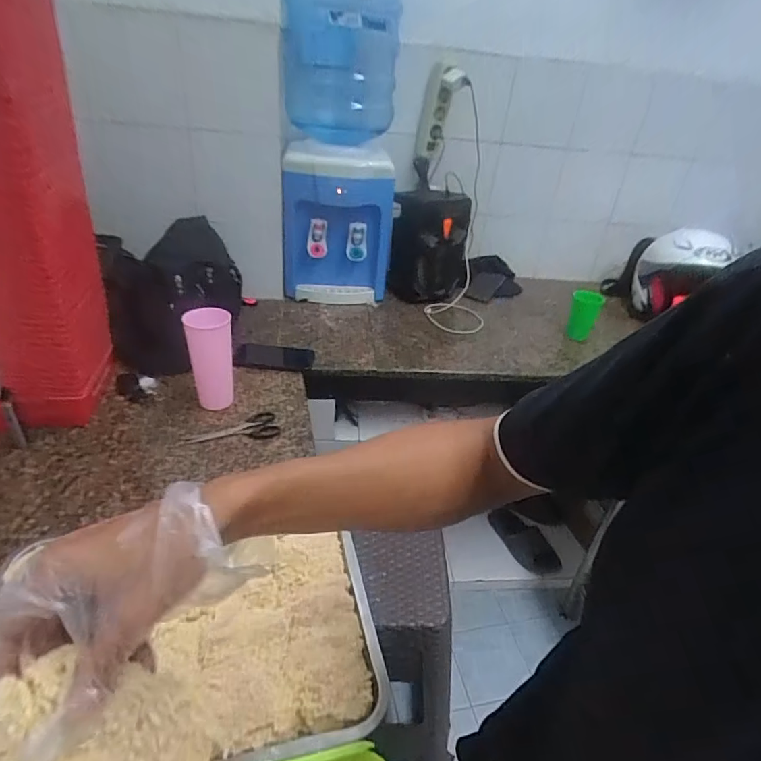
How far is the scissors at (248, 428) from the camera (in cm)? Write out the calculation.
Opposite edges: (183, 439), (280, 433)
Real size across the view ~ 16.7 cm
Size in pixels = sqrt((280 - 183)**2 + (439 - 433)**2) = 97 px
Focal length ~ 490 px
Distance from the camera = focal length * real size / size in pixels = 490 * 16.7 / 97 = 84.4 cm
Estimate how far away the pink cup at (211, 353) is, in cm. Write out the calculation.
Opposite edges: (206, 307), (211, 411)
Real size across the view ~ 18.0 cm
Size in pixels = sqrt((211 - 206)**2 + (411 - 307)**2) = 104 px
Distance from the camera = focal length * real size / size in pixels = 490 * 18.0 / 104 = 84.8 cm
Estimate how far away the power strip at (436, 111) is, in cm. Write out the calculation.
Opposite edges: (445, 62), (425, 157)
Real size across the view ~ 23.6 cm
Size in pixels = sqrt((445 - 425)**2 + (157 - 62)**2) = 97 px
Distance from the camera = focal length * real size / size in pixels = 490 * 23.6 / 97 = 119.2 cm
